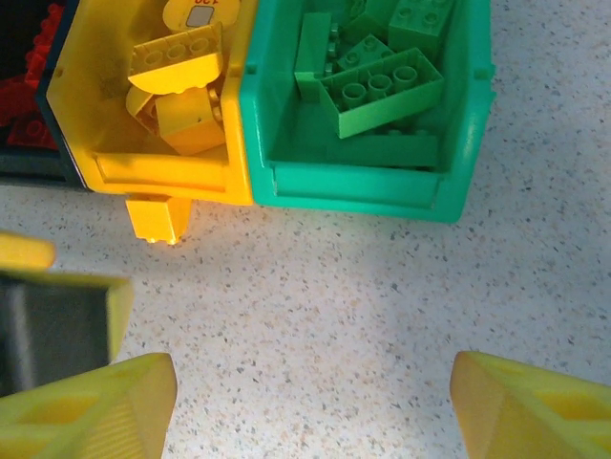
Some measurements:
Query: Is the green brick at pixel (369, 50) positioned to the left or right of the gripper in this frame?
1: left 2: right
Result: 2
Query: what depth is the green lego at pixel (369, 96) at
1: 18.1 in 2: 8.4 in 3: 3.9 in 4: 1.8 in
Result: 2
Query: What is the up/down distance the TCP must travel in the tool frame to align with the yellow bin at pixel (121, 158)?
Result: 0.4 in up.
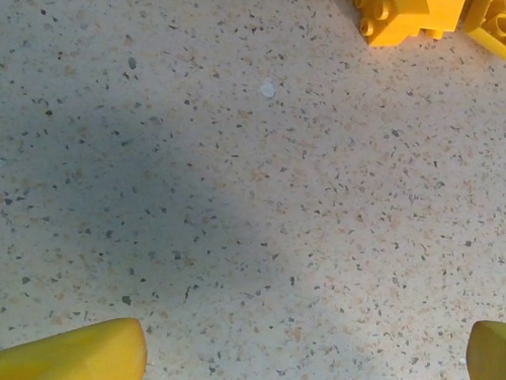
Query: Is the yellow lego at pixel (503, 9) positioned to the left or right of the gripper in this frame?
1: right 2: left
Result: 1
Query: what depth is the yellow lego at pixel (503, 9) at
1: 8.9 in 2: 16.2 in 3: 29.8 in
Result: 1
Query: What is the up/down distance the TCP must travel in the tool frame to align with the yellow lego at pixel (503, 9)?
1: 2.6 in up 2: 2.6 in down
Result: 1
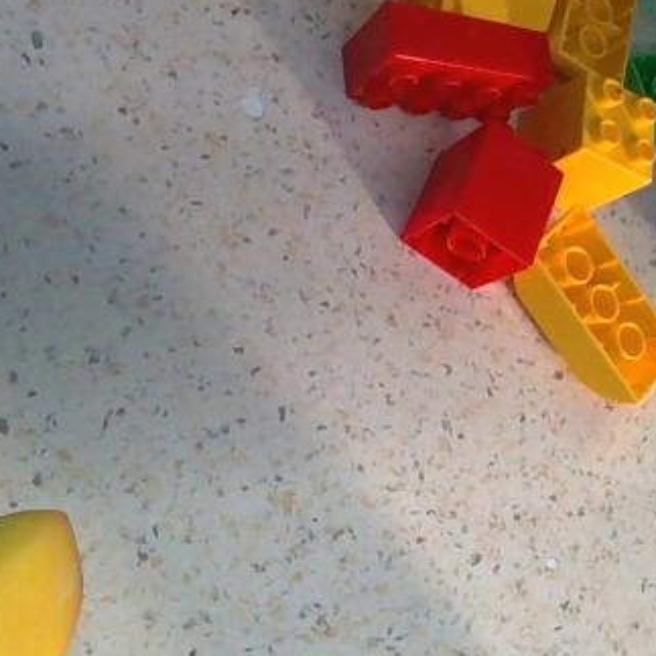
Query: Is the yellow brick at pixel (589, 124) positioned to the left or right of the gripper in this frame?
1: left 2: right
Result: 2
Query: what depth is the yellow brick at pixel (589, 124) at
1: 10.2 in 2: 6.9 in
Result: 1
